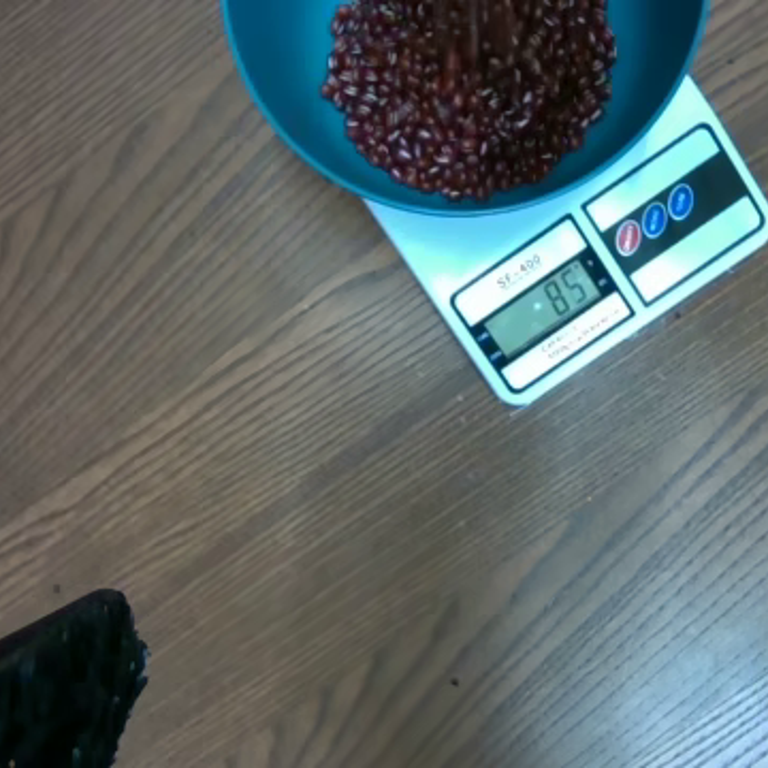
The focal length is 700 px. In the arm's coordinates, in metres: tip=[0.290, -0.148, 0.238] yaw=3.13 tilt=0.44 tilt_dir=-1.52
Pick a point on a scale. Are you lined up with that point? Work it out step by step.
Scale: at (594, 289)
Spot straight below the gripper: (490, 448)
Error right in the image ≈ 0.047 m
Error up in the image ≈ 0.076 m
Image right, in the arm's axes = (cos(yaw), sin(yaw)) = (cos(3.13), sin(3.13)) = (-1.000, 0.012)
Image up, in the arm's axes = (-sin(yaw), cos(yaw)) = (-0.012, -1.000)
Move = error right × image right + error up × image up = 0.047 × (-1.000, 0.012) + 0.076 × (-0.012, -1.000) = (-0.048, -0.075) m
Goal = tip + move = (0.290, -0.148) + (-0.048, -0.075) = (0.242, -0.223) m
Distance to move = √((-0.048)² + (-0.075)²) = 0.089 m
Lined up (within 0.02 m)? 0.089 ≥ 0.02, so no
